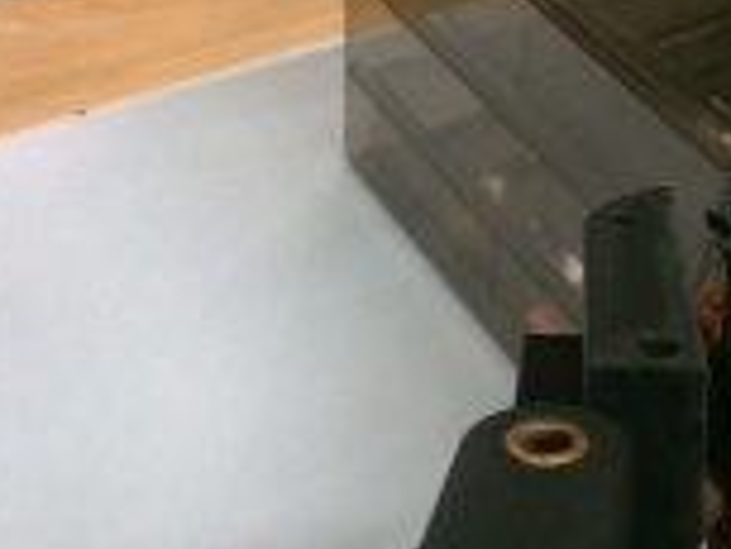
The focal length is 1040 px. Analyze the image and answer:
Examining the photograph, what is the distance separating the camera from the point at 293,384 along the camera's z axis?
10.32 inches

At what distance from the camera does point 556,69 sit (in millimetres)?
199

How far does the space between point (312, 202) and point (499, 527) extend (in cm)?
24.2

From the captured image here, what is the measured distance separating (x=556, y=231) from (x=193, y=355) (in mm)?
97

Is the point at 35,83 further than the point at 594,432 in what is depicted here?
Yes

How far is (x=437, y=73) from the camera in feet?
0.798

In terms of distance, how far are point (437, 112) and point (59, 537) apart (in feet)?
0.405

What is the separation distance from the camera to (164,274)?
0.285 m

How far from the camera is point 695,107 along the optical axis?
0.173 m

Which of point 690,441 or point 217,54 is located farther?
point 217,54

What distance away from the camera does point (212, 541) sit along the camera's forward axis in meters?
0.236

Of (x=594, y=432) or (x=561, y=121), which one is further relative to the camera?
(x=561, y=121)

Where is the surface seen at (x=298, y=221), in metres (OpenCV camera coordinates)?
(-0.017, -0.015, 0.298)

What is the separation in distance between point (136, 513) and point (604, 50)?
140mm

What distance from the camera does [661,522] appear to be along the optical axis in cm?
7.9

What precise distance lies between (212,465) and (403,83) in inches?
3.96

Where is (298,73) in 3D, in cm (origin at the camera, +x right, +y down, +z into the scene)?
(-1.9, -6.4, 34.0)

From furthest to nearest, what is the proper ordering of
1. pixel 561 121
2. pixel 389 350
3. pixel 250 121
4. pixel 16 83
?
1. pixel 16 83
2. pixel 250 121
3. pixel 389 350
4. pixel 561 121

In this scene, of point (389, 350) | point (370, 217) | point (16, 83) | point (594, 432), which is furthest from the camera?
point (16, 83)

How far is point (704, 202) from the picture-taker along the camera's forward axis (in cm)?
17.5

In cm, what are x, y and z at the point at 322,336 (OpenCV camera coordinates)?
(-0.9, 1.6, 27.1)

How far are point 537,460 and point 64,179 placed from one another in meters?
0.257

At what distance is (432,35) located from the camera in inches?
9.37
